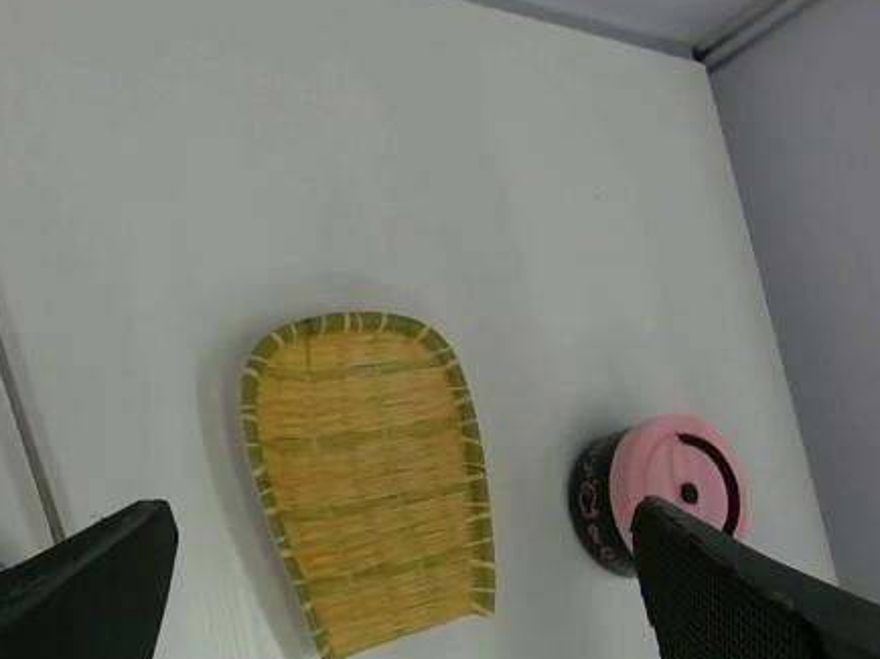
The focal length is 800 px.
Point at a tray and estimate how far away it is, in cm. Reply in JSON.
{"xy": [363, 485], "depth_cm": 52.3}
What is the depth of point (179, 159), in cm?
51.6
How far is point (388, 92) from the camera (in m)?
0.622
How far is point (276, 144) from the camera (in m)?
0.557
